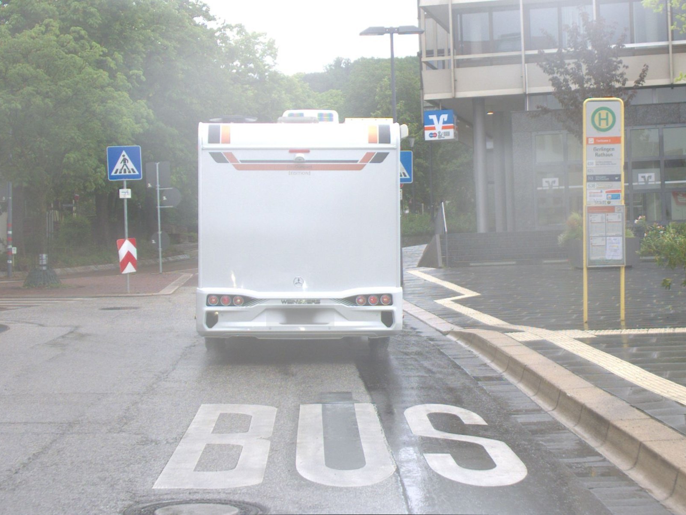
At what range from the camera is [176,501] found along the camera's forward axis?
27.3 feet

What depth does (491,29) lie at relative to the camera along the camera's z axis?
52909 mm

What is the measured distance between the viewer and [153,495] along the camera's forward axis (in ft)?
27.7

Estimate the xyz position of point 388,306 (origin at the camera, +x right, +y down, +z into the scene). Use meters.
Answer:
(0.48, 0.52, 15.62)

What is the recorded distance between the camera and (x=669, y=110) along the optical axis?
4598 centimetres

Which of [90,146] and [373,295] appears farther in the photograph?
[90,146]

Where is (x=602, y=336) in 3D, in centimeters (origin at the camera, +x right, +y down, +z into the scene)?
(296, 90, 1674)

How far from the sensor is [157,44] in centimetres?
5395

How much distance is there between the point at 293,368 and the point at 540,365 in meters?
2.83

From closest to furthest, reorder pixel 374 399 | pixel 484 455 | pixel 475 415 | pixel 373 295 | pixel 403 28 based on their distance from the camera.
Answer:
1. pixel 484 455
2. pixel 475 415
3. pixel 374 399
4. pixel 373 295
5. pixel 403 28

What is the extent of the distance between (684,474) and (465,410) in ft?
13.8

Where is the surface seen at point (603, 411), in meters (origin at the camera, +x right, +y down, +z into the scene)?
(1.93, 1.13, 10.88)

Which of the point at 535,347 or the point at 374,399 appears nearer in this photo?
the point at 374,399

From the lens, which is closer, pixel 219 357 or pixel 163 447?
pixel 163 447

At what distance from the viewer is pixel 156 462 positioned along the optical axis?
31.8ft

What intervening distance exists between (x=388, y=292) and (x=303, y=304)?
919 mm

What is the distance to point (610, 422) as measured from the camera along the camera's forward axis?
1056 centimetres

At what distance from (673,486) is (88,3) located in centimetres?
4006

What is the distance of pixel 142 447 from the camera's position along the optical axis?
1026cm

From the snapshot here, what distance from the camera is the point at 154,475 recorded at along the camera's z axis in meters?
8.97

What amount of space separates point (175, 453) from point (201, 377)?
4.91m

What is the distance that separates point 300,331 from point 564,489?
703 cm

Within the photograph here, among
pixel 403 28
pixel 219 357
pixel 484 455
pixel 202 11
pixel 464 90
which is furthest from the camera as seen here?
pixel 202 11
